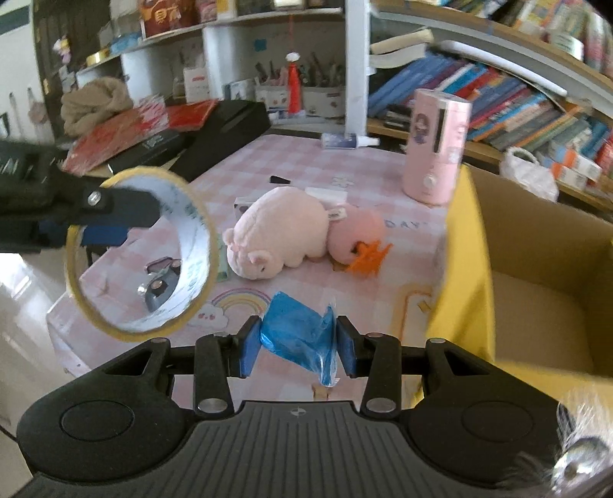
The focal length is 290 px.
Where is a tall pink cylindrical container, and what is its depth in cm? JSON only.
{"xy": [437, 149], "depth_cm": 33.3}
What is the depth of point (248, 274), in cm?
26.6
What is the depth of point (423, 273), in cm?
29.0
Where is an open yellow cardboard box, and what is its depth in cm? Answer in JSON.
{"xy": [466, 245], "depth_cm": 18.1}
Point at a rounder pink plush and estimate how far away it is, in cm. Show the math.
Pixel: (354, 232)
Endpoints: (326, 244), (382, 217)
Span in the image = √((382 - 326)² + (244 - 217)²) = 62 px
Actual span ≈ 6.2 cm
Depth = focal length × actual span / span in the image = 290 × 6.2 / 62 = 29.0 cm
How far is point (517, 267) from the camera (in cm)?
26.8
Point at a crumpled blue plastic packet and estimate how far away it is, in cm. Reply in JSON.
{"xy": [297, 331], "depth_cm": 12.0}
